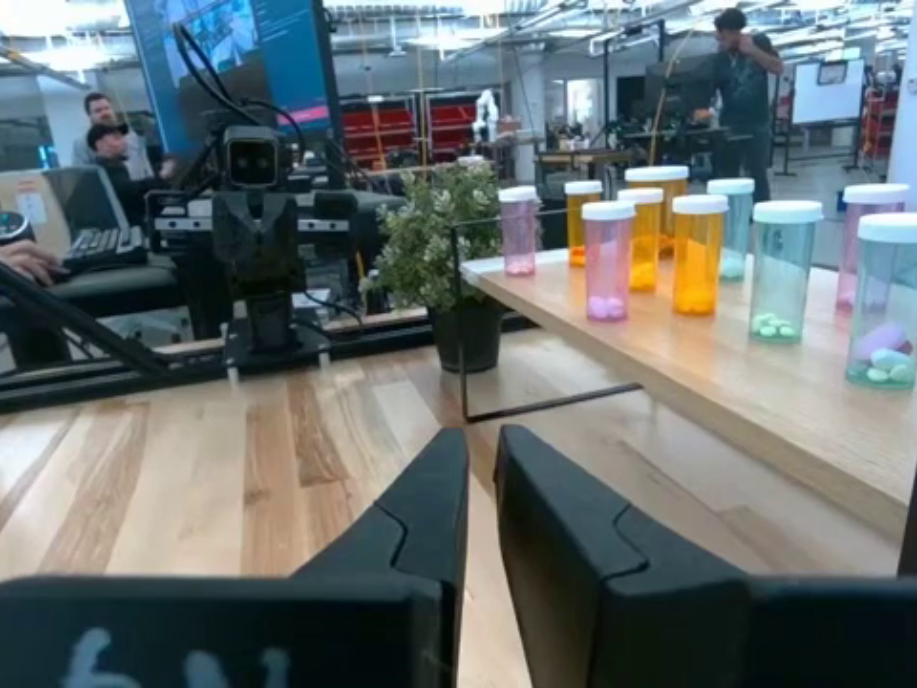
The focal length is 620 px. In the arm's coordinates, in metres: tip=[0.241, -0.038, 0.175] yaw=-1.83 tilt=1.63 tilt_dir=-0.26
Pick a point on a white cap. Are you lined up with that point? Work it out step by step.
White cap: pixel (895, 228)
Where the gripper would land, going straight down: below the picture
Error right in the picture ≈ 0.150 m
Error up in the picture ≈ 0.112 m
Picture right, in the arm's axes = (cos(yaw), sin(yaw)) = (cos(-1.83), sin(-1.83)) = (-0.256, -0.967)
Picture up, in the arm's axes = (-sin(yaw), cos(yaw)) = (0.967, -0.256)
Move = error right × picture right + error up × picture up = 0.150 × (-0.256, -0.967) + 0.112 × (0.967, -0.256) = (0.070, -0.174) m
Target = tip + move = (0.241, -0.038) + (0.070, -0.174) = (0.311, -0.212) m
Length of the move = √(0.070² + (-0.174)²) = 0.188 m
Lined up (within 0.02 m)? 0.188 ≥ 0.02, so no
